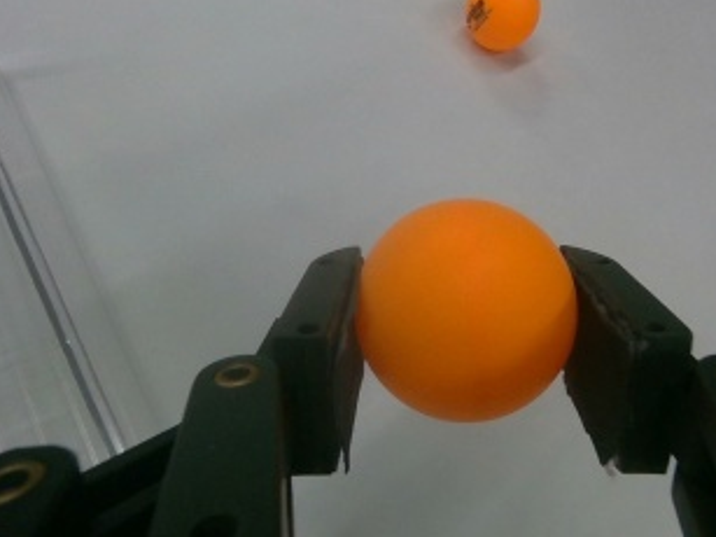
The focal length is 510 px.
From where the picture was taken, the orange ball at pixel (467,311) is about 7.2 cm away.
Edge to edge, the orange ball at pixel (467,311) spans 3.5 cm.
